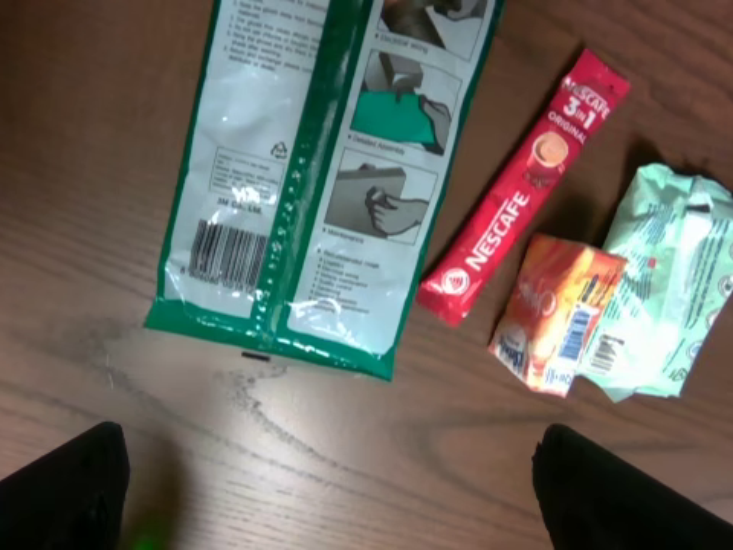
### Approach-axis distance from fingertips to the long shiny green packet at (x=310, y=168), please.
17.4 cm from the fingertips.

